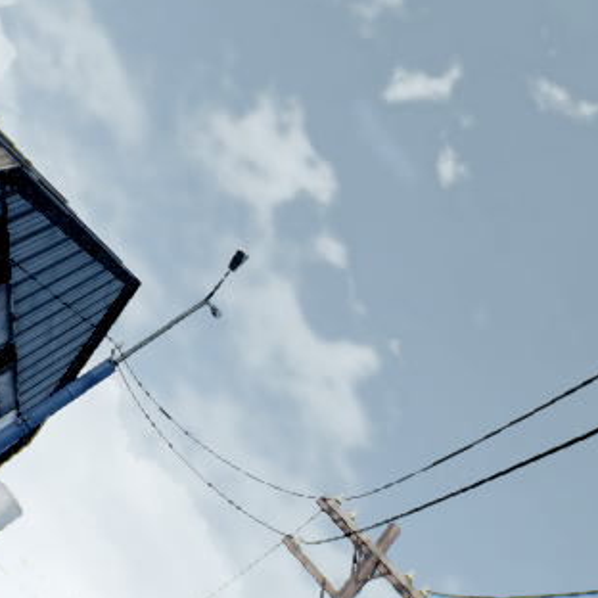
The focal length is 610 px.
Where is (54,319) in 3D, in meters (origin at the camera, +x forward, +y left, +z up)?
(26.64, 10.58, -0.79)

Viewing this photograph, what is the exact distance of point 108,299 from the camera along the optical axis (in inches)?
1153

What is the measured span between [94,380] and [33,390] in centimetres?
2437

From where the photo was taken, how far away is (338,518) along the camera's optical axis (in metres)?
9.86

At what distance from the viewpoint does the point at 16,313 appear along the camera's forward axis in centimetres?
2385

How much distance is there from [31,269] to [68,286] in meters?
3.09

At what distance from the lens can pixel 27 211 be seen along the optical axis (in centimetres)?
1948

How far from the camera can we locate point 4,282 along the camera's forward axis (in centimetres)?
2116

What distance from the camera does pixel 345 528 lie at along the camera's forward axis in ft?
33.1

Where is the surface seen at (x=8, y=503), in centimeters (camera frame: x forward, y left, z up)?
(5858, 2714, -1881)

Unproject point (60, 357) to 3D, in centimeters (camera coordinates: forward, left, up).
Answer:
(3027, 1170, -277)

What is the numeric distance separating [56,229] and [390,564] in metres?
16.7

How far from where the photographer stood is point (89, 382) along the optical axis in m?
8.98

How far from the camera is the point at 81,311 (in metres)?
28.1

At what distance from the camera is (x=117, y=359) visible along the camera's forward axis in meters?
9.21
